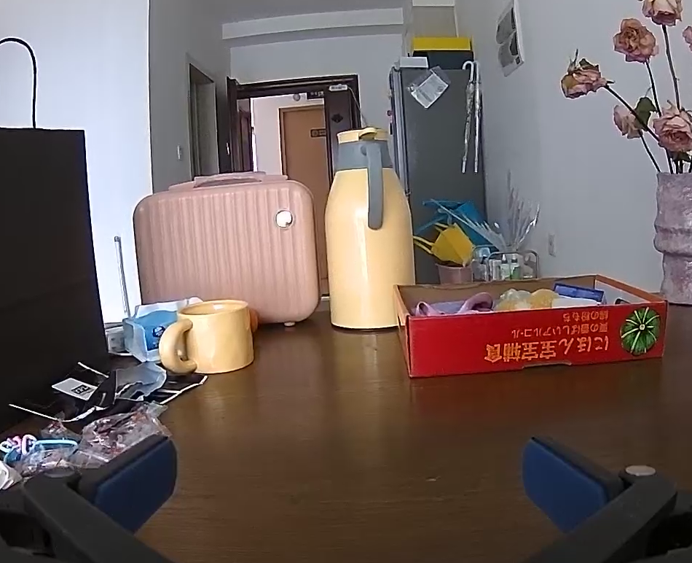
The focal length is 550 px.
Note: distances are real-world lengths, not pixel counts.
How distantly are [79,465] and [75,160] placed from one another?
41.5 cm

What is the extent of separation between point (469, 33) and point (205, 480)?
3649 millimetres

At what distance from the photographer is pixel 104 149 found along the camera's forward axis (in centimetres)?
295.3

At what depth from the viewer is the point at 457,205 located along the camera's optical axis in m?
3.08

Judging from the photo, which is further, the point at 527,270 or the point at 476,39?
the point at 476,39

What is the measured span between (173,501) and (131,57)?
3142 mm

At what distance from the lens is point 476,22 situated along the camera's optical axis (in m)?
3.17

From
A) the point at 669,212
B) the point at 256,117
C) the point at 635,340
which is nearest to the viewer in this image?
the point at 635,340

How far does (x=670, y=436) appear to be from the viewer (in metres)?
0.39

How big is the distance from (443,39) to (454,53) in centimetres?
15.0

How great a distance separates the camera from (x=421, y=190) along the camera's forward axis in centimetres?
347.1

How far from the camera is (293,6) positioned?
4.39 meters

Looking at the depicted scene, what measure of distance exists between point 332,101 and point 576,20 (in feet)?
11.75

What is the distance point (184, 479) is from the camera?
0.40 m

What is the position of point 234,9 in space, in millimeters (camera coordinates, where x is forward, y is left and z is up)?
(4326, 986, 2401)

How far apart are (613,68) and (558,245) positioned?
87.7 cm

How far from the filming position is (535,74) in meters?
2.23

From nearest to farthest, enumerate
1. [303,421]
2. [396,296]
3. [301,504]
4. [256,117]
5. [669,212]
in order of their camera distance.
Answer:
1. [301,504]
2. [303,421]
3. [396,296]
4. [669,212]
5. [256,117]

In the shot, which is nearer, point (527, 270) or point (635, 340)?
point (635, 340)

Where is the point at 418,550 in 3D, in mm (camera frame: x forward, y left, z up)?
(295, -43, -159)

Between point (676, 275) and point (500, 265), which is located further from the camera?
point (500, 265)

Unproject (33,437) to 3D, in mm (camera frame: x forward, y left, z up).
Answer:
(461, 310, -152)

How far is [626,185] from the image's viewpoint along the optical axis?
4.985ft
